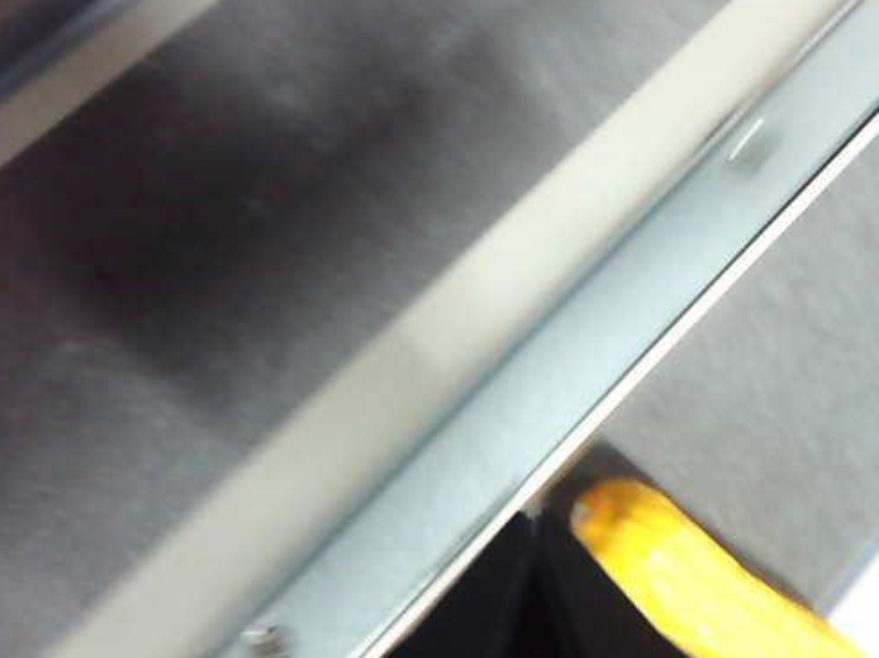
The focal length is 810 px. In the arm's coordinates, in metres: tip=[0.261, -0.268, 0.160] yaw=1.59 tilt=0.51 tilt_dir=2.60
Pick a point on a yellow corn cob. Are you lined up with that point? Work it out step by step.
Yellow corn cob: pixel (698, 596)
Where the gripper would land: (429, 468)
Gap right in the image ≈ 0.082 m
Gap up in the image ≈ -0.041 m
Image right, in the arm's axes = (cos(yaw), sin(yaw)) = (cos(1.59), sin(1.59)) = (-0.019, 1.000)
Image up, in the arm's axes = (-sin(yaw), cos(yaw)) = (-1.000, -0.019)
Move = gap right × image right + gap up × image up = 0.082 × (-0.019, 1.000) + (-0.041) × (-1.000, -0.019) = (0.039, 0.083) m
New position = tip + move = (0.261, -0.268) + (0.039, 0.083) = (0.300, -0.185) m
Distance to move = √(0.039² + 0.083²) = 0.092 m
Lined up (within 0.02 m)? 0.092 ≥ 0.02, so no
